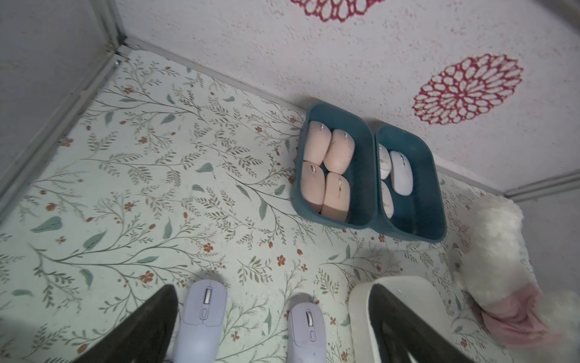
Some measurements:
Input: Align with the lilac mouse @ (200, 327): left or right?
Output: left
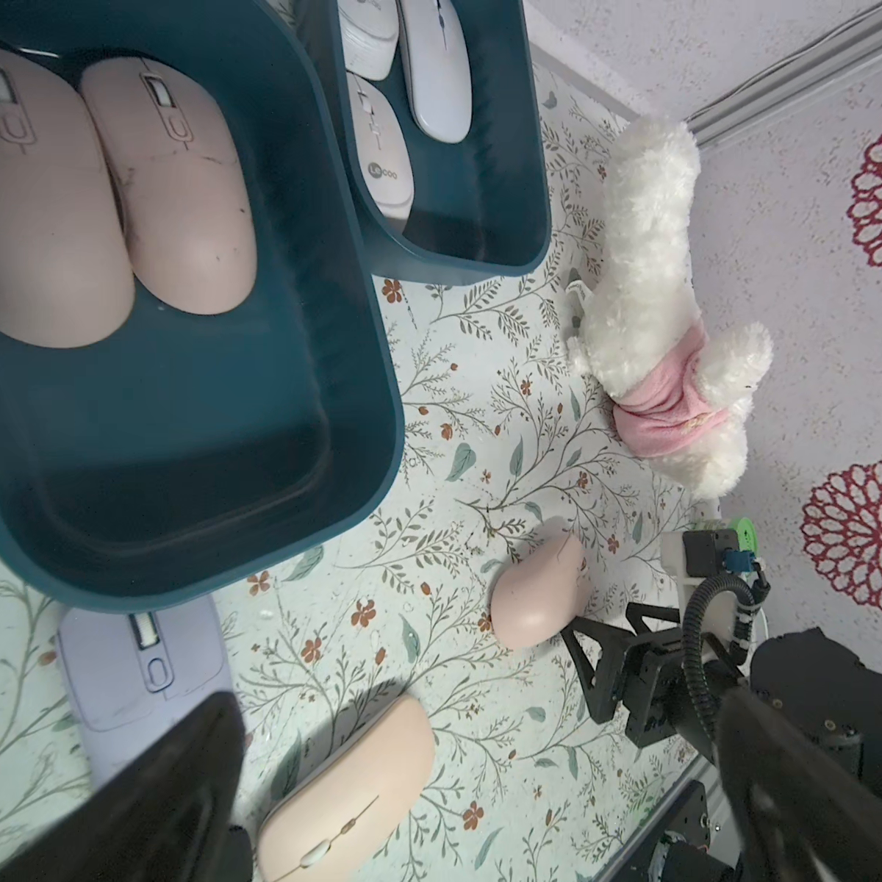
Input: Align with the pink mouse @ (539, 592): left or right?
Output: right
